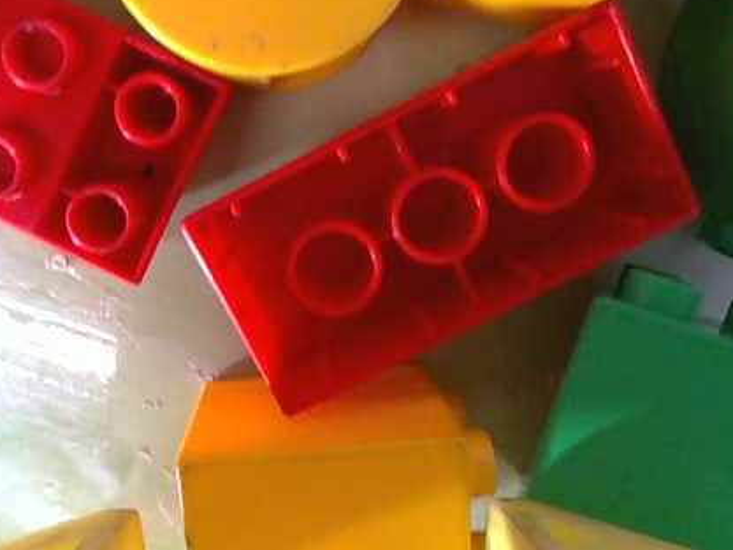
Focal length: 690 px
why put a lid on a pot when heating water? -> It keeps the heat in, so the water boils sooner.
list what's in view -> red, yellow-orange and green plastic toy bricks, gripper tips
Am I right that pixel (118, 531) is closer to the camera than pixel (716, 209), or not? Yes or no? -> yes
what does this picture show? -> A close-up of colourful plastic building bricks scattered on a pale, shiny surface, with gripper tips at the bottom edge.
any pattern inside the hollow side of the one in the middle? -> Yes, three round rings in a row joined by thin ribs.
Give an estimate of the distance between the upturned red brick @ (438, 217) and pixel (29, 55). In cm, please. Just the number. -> 6.0
